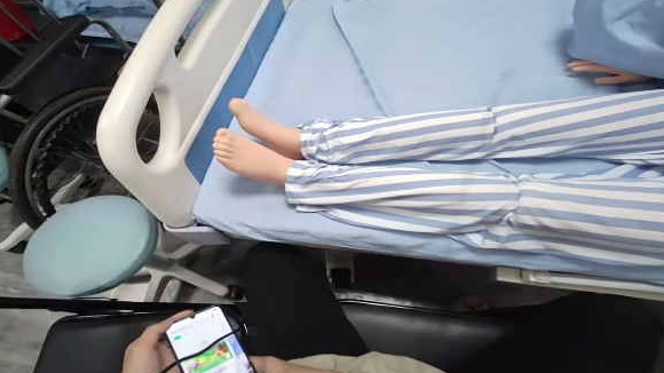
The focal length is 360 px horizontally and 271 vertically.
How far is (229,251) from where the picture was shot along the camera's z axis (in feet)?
3.67

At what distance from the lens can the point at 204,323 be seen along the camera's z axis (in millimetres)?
457

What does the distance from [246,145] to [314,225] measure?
0.677ft

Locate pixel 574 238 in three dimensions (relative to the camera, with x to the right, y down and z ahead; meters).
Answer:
(0.328, 0.093, 0.521)

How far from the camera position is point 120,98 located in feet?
1.45

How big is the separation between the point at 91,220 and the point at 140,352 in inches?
19.68

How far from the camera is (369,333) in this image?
1.975 ft

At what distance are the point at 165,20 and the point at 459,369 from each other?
2.636 feet

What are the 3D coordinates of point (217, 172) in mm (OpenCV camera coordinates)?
(-218, -35, 647)

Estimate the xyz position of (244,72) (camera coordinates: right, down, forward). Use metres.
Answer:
(-0.196, -0.330, 0.757)

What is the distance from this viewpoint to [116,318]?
681 mm

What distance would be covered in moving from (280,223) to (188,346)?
0.855 ft

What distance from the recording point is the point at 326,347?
32.02 inches

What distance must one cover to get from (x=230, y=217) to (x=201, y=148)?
176mm

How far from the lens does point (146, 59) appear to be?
0.47 metres

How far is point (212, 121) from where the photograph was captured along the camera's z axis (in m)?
0.65

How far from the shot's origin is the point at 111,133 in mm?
436
